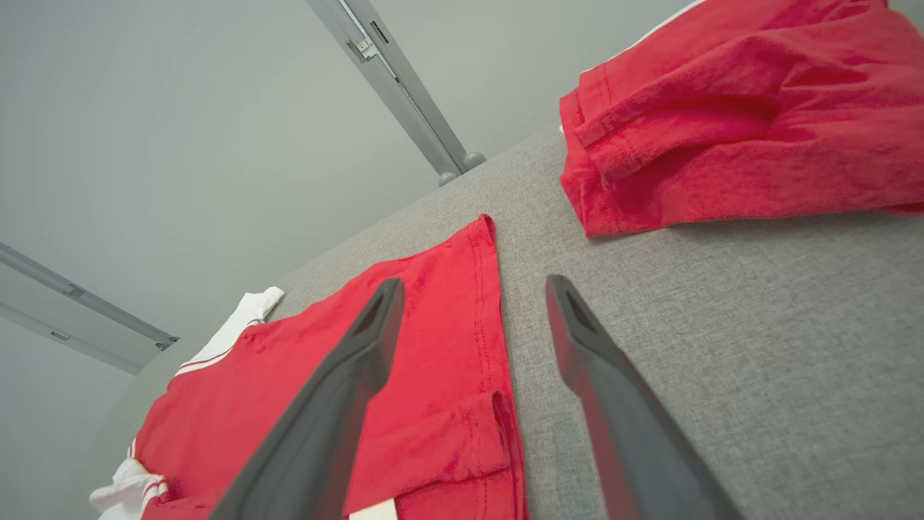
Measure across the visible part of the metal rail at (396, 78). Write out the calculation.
Real size ~ 6.9 cm
Edges: (377, 93), (411, 68)
Apparent size = sqrt((411 - 377)**2 + (93 - 68)**2) = 42 px
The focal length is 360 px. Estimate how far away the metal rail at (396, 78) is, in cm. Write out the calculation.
Depth = focal length * real size / apparent size = 360 * 6.9 / 42 = 59.1 cm
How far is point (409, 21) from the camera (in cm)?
52.6
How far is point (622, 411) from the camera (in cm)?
6.7
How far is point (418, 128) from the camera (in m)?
0.625
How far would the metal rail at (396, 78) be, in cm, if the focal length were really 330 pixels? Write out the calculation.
Depth = focal length * real size / apparent size = 330 * 6.9 / 42 = 54.2 cm
